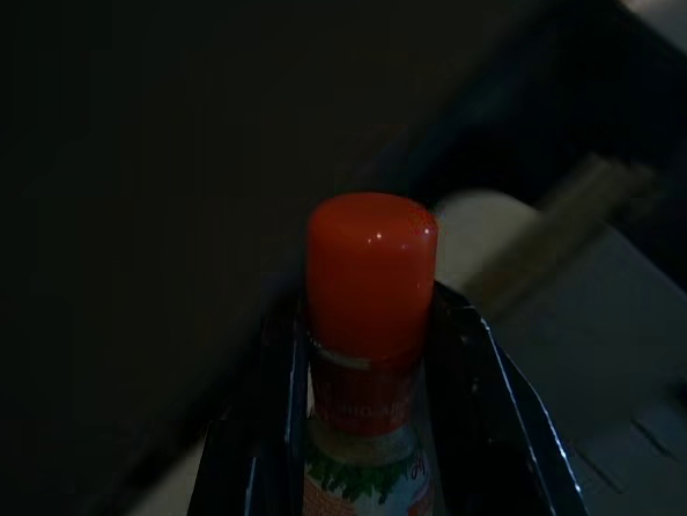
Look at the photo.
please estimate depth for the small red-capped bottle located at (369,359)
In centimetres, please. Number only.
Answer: 8.7
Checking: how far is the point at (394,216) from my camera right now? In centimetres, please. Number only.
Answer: 8.4
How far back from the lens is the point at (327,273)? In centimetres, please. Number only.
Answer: 8.3
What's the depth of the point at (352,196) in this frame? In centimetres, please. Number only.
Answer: 9.4
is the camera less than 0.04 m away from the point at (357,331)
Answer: no
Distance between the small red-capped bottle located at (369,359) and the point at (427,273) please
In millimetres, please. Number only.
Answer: 19
